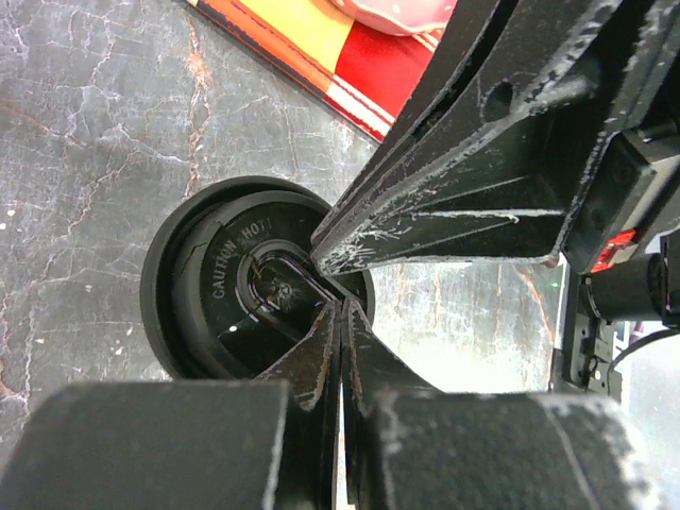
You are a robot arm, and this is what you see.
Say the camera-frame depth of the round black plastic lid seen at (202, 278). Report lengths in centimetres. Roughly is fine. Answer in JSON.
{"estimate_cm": 14}
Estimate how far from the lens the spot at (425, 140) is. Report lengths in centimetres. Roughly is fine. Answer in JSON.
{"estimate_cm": 11}
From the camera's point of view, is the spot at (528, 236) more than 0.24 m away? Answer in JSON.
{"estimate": false}
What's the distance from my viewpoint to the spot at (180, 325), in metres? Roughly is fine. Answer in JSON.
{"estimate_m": 0.13}
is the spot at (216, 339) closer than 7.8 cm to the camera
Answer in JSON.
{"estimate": false}
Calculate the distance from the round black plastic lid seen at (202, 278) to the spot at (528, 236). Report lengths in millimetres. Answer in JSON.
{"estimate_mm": 108}
